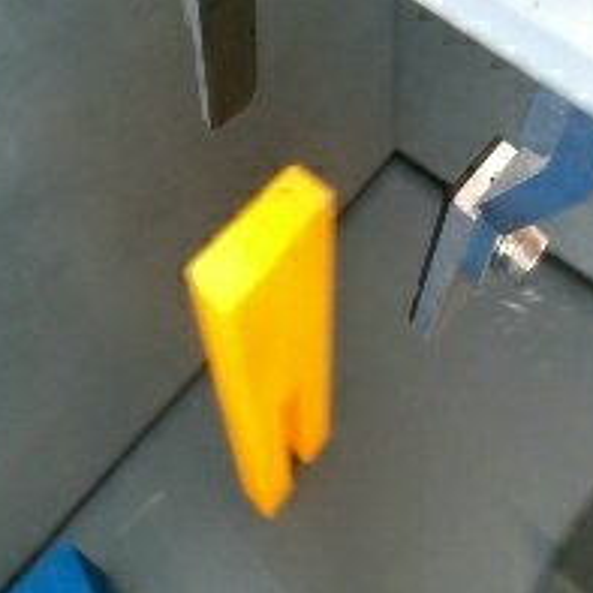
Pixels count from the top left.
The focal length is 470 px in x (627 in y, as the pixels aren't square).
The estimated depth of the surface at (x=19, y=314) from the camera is 25cm.
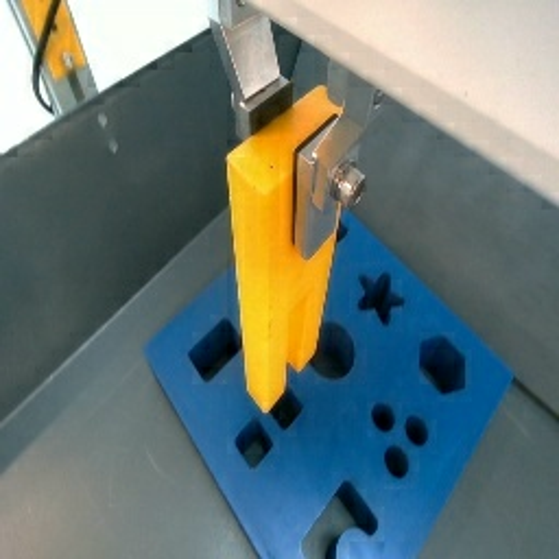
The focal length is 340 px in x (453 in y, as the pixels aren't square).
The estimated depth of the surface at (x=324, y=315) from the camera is 31cm.
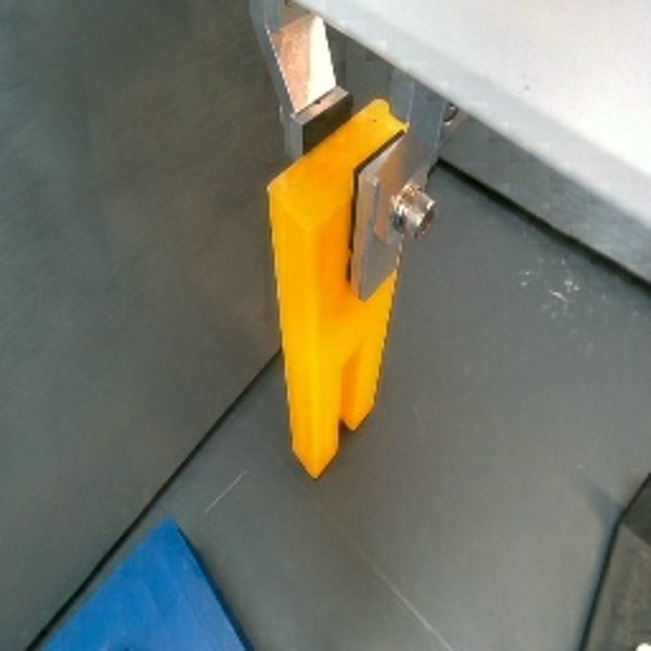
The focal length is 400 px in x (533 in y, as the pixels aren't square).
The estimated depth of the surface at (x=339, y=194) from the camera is 13cm.
